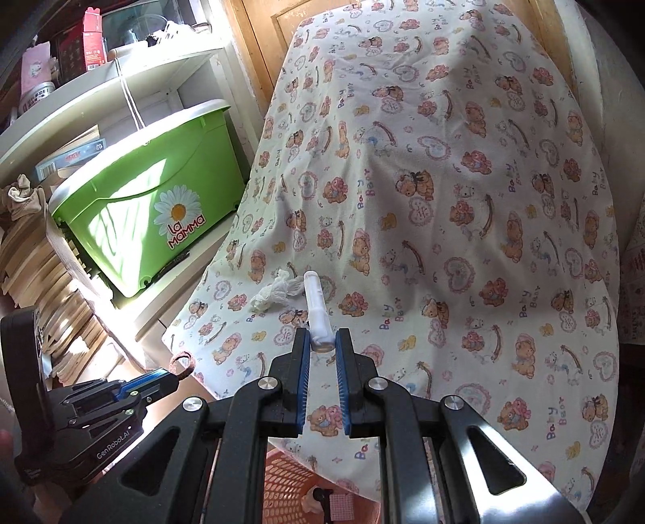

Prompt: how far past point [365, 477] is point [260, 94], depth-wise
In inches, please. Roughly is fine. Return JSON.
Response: {"result_in": 14}

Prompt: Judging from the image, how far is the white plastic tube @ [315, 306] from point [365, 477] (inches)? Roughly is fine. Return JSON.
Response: {"result_in": 6}

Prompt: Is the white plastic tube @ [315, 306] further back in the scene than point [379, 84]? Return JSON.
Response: {"result": false}

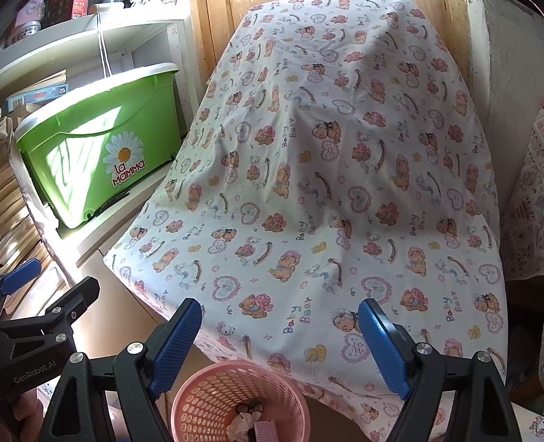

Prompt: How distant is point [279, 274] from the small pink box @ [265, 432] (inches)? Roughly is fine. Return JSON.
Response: {"result_in": 17}

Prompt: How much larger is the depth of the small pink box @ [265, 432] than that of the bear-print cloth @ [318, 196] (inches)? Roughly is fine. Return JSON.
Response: {"result_in": 2}

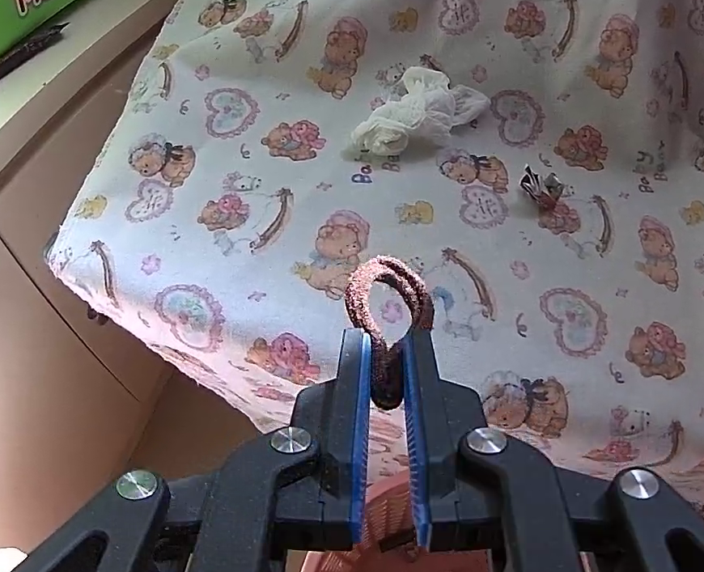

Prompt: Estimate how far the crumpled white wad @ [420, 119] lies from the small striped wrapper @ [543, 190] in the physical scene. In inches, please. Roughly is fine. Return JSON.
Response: {"result_in": 3}

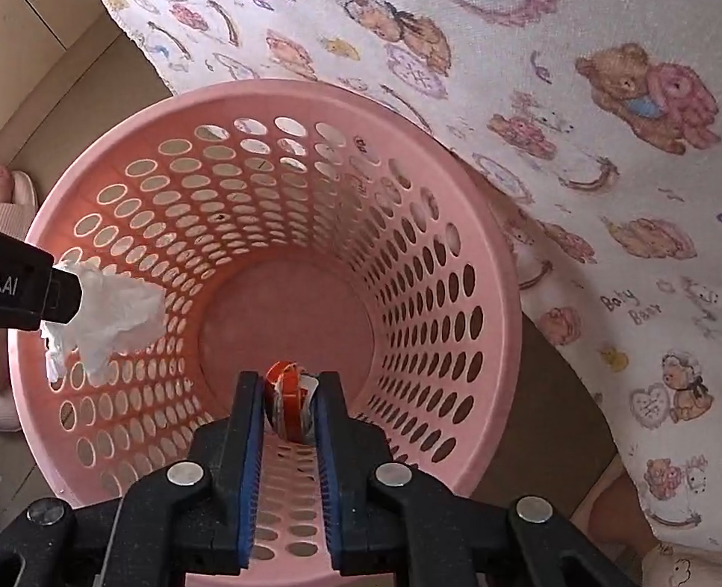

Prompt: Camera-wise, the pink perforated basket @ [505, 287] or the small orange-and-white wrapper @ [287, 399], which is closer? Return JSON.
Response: {"result": "small orange-and-white wrapper"}

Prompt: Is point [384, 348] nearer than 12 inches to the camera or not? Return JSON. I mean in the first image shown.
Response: {"result": true}

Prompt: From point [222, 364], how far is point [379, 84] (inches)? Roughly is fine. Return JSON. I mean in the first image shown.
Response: {"result_in": 15}

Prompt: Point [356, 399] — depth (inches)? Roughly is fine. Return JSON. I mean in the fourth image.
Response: {"result_in": 16}

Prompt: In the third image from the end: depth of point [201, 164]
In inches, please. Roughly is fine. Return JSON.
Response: {"result_in": 16}

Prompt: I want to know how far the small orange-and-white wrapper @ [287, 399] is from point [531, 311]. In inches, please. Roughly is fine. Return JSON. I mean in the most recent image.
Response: {"result_in": 8}

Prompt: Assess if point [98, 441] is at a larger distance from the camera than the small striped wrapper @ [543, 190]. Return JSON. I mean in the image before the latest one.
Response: {"result": true}

